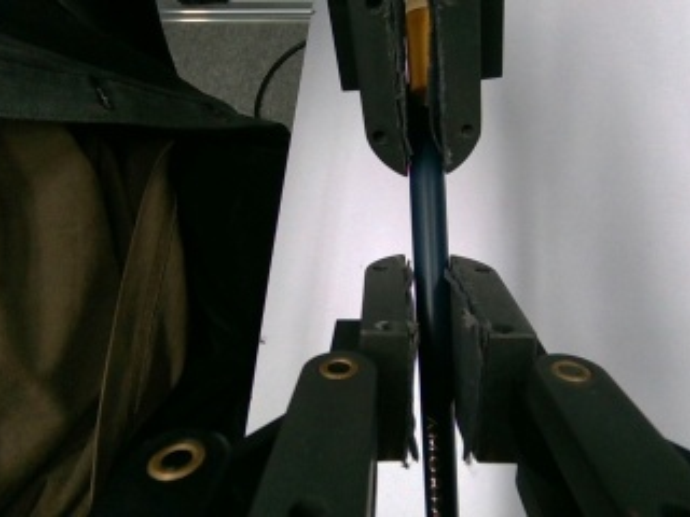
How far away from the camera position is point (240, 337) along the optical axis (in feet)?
1.123

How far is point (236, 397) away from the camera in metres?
0.323

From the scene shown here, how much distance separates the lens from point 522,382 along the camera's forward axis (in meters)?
0.070

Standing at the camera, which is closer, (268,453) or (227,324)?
(268,453)

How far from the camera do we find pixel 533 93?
0.244m

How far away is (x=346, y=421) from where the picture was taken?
0.197 feet

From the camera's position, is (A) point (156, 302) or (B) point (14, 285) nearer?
(B) point (14, 285)

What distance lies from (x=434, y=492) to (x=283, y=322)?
0.462 ft

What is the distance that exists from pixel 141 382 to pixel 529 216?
0.852ft

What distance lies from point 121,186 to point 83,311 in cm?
10.0

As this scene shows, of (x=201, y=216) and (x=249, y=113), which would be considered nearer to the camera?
(x=201, y=216)

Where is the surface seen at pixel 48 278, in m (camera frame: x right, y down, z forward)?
(-0.171, 0.012, 0.284)

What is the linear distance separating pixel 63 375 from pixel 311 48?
236 millimetres

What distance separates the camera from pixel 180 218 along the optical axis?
1.212 feet

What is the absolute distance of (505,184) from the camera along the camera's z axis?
229 mm

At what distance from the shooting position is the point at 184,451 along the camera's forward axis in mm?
59

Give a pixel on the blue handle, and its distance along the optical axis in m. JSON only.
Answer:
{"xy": [430, 216], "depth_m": 0.090}

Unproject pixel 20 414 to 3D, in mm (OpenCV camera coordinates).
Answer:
(-174, 84, 264)
